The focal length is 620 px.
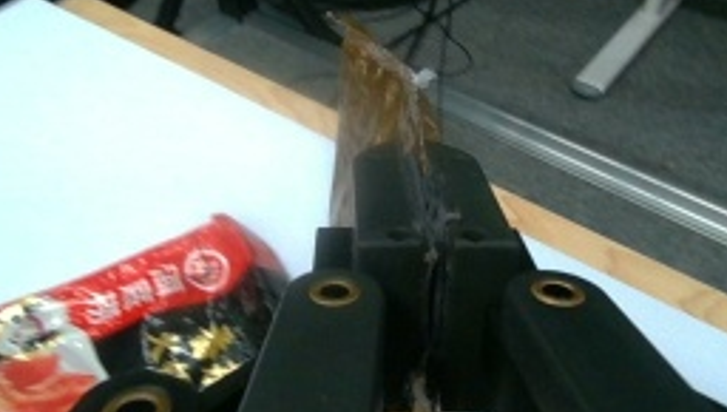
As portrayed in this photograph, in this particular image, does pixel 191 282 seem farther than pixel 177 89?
No

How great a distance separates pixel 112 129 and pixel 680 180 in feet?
3.740

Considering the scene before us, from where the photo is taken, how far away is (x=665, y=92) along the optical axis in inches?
56.09

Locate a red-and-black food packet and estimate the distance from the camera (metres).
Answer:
[75, 350], 0.348 metres

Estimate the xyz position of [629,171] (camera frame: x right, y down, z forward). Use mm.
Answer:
(544, -71, 1276)

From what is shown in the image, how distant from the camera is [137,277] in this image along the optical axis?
1.228 ft

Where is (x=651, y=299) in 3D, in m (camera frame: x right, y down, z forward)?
(0.169, 0.055, 0.370)

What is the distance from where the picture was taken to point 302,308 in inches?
2.80

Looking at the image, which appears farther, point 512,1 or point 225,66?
point 512,1

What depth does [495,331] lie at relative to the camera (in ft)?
0.260

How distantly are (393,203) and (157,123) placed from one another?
1.483ft

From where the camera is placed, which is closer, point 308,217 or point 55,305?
point 55,305

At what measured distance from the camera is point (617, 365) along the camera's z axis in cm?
6.2

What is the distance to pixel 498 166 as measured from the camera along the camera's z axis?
4.340 ft

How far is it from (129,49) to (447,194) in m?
0.557

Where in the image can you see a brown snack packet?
[381, 106]

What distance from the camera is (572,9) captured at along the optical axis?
1.646m

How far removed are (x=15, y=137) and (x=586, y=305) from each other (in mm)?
540

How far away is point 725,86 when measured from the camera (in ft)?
4.678
